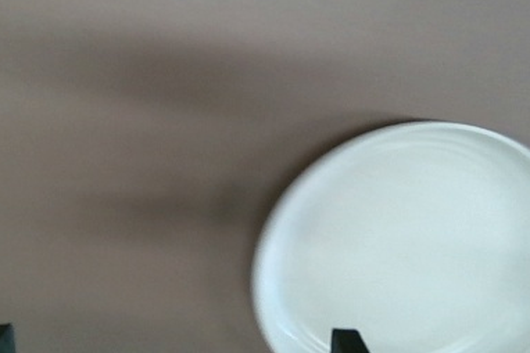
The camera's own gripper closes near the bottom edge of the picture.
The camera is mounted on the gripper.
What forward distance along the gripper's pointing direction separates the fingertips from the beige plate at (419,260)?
Approximately 176 millimetres.
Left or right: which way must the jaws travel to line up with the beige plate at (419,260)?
Right.
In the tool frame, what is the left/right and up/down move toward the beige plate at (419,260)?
145 millimetres to the right, 36 millimetres down.
